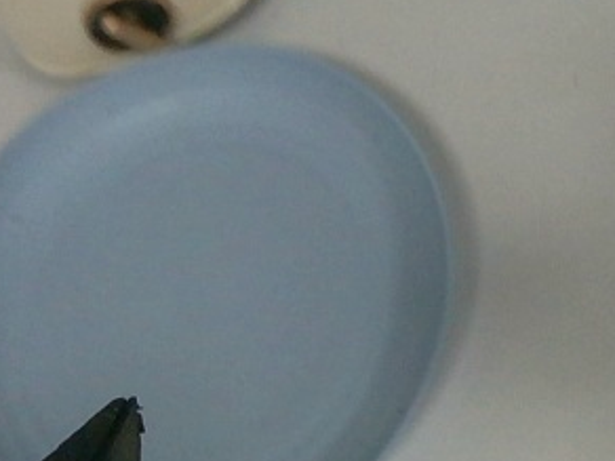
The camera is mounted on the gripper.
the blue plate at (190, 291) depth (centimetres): 35.0
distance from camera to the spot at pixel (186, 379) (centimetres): 33.4
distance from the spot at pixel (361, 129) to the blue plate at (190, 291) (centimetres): 9.7
